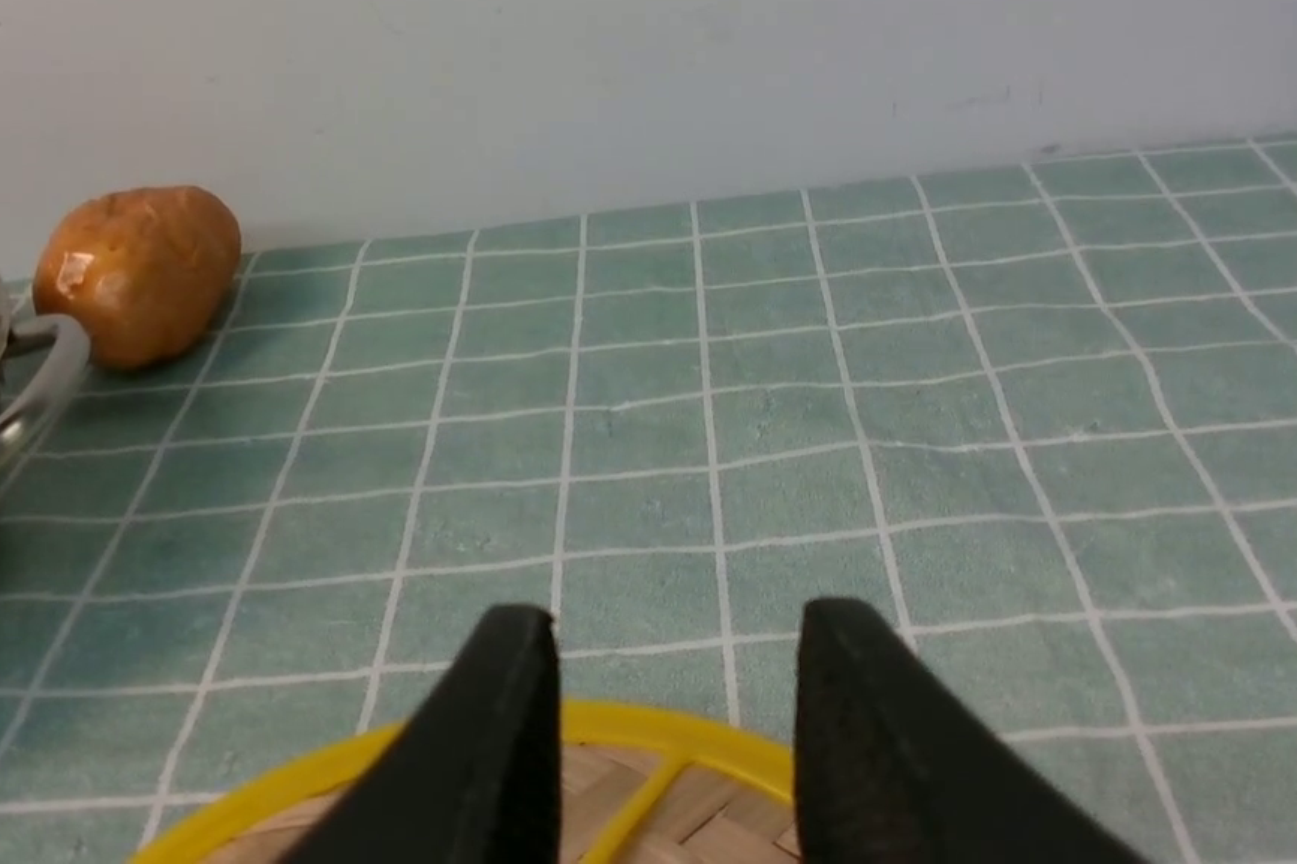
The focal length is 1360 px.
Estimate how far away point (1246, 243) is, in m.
0.468
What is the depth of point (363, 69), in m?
0.529
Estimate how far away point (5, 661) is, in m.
0.364
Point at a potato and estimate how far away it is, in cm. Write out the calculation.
Pixel: (143, 271)
Opposite edges: (75, 206), (209, 329)
Size in pixels = √((209 − 75)² + (329 − 206)²) = 182 px
Real size ≈ 6.2 cm
Distance from the camera = focal length × real size ÷ size in pixels = 1360 × 6.2 ÷ 182 = 46.3 cm
